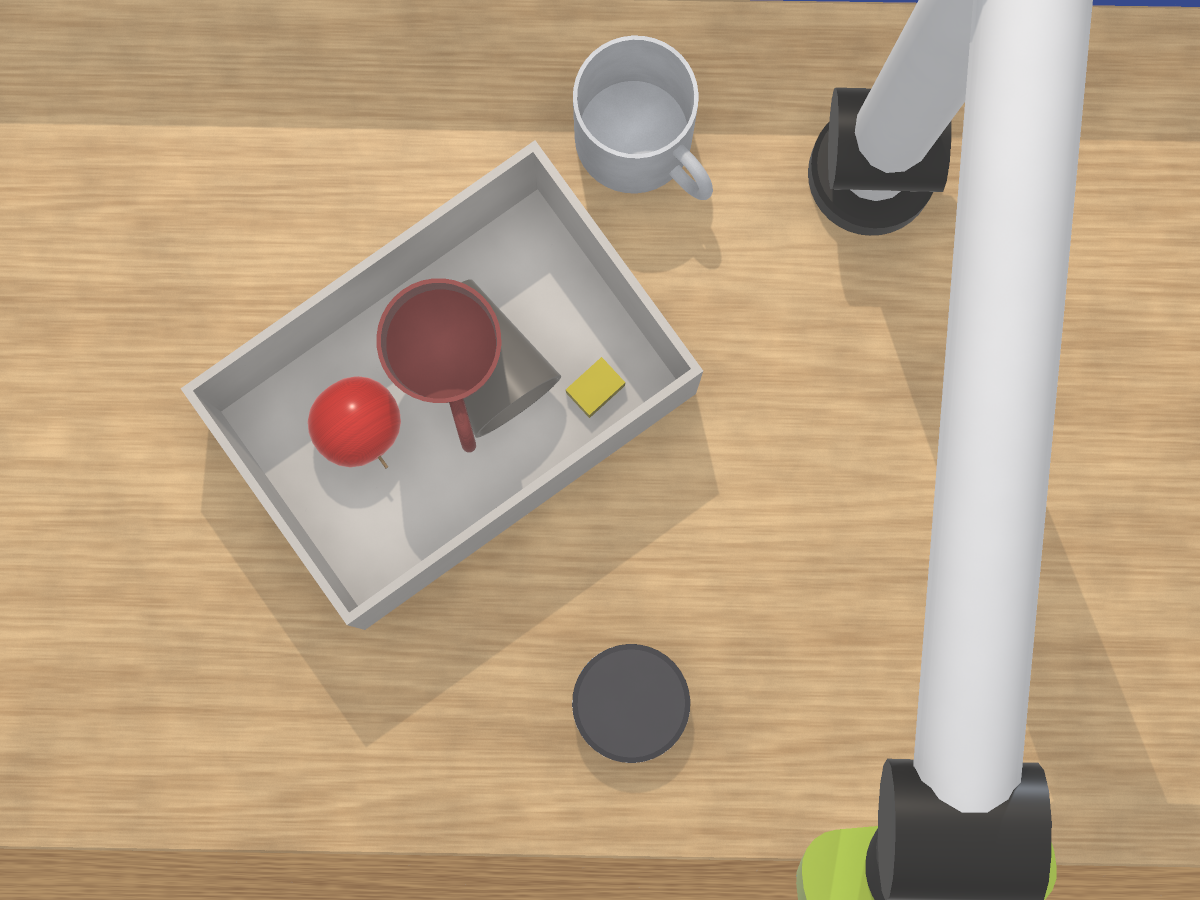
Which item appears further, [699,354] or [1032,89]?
[699,354]

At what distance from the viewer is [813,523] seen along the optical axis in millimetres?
1668

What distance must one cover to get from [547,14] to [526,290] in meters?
0.213

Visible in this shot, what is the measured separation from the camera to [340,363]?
1678 millimetres

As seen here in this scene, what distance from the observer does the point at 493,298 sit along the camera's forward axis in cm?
168.3

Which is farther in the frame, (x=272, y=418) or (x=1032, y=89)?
(x=272, y=418)

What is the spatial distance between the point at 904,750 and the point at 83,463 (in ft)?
2.100

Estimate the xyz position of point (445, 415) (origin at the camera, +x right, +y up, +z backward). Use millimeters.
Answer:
(-114, 26, -1673)

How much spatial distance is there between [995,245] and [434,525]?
2.296 ft

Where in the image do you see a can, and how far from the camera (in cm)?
(631, 703), 161.9 cm

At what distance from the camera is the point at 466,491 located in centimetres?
166.7

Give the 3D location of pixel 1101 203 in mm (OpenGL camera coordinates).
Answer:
(376, 185, -1694)

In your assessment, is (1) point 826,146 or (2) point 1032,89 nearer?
(2) point 1032,89

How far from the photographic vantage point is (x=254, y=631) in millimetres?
1659

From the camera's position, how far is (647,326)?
5.337 ft

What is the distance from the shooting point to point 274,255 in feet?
5.542

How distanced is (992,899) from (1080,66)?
416mm

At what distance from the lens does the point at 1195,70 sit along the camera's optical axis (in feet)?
5.593
